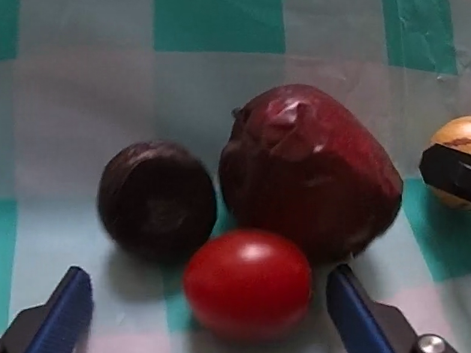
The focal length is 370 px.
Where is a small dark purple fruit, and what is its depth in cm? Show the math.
Pixel: (157, 199)
Endpoints: (115, 243), (198, 160)
Apparent size = √((198 − 115)² + (243 − 160)²) = 117 px
Physical size ≈ 3.9 cm
Depth = focal length × physical size ÷ apparent size = 370 × 3.9 ÷ 117 = 12.3 cm
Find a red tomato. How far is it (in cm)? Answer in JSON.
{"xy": [247, 284], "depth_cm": 9.7}
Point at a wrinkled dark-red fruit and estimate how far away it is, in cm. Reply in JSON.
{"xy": [308, 172], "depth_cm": 10.5}
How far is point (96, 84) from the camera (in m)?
0.138
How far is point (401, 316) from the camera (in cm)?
8.3
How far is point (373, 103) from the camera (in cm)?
16.1
